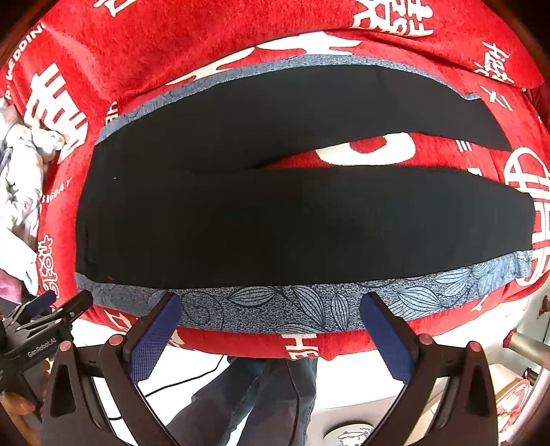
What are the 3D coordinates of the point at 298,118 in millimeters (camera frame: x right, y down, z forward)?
(34, -134, 219)

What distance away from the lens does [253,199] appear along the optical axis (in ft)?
0.720

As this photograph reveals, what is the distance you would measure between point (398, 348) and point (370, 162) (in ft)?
0.638

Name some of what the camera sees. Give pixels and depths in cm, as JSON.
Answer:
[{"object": "black pants", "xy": [292, 206], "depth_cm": 21.0}]

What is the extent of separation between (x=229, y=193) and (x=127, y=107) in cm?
37.7

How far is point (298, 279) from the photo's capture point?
0.661 ft

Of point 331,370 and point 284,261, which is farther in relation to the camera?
point 331,370

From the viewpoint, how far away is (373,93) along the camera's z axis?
20.5cm

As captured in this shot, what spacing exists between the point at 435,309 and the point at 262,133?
0.930 ft

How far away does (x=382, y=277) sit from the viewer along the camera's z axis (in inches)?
7.20

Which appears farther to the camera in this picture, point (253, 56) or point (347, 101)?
point (253, 56)

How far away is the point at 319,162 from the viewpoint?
0.700ft

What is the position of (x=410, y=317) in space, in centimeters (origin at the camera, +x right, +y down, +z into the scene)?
(15.0, 8.8, 17.4)

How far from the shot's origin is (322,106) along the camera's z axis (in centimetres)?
21.5

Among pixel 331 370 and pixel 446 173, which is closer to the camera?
pixel 446 173

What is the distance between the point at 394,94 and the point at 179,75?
0.371m

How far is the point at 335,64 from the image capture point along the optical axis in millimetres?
220

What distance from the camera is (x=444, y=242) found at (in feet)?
0.557
